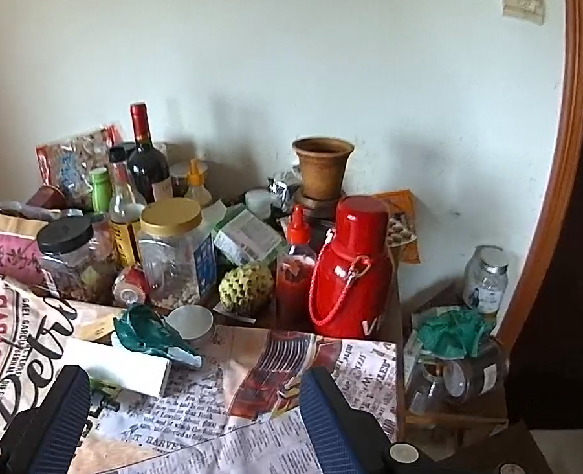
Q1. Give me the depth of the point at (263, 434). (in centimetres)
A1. I'd say 40.7 centimetres.

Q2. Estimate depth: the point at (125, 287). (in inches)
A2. Somewhere near 22.3 inches.

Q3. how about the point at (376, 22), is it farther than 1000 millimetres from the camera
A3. nope

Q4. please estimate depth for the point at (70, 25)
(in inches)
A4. I'd estimate 26.0 inches.

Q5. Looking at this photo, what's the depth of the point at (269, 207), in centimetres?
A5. Depth: 74.5 centimetres.

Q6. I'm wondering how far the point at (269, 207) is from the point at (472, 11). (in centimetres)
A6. Roughly 53.8 centimetres in a straight line.

